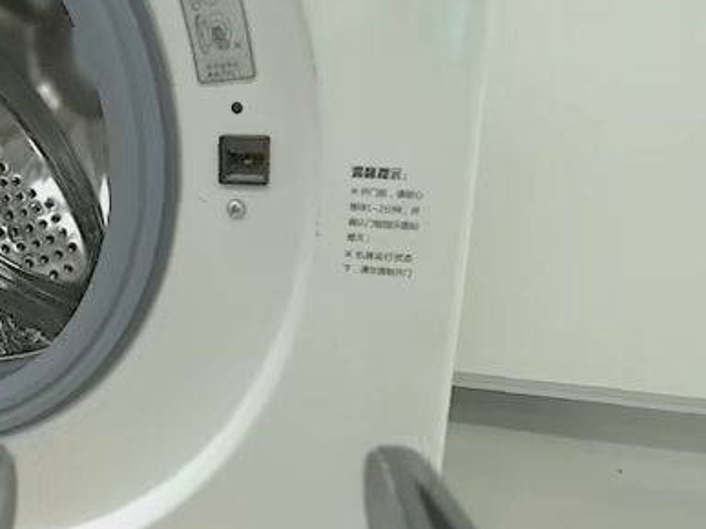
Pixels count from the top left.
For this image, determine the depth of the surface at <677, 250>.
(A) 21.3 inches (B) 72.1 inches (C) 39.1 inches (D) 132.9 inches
(C) 39.1 inches
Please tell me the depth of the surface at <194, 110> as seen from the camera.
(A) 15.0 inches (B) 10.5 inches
(A) 15.0 inches
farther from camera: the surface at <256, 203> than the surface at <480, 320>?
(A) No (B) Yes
(A) No
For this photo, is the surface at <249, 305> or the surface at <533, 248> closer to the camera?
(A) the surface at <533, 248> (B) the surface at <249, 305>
(B) the surface at <249, 305>
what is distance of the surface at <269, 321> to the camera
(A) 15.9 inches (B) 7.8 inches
(A) 15.9 inches
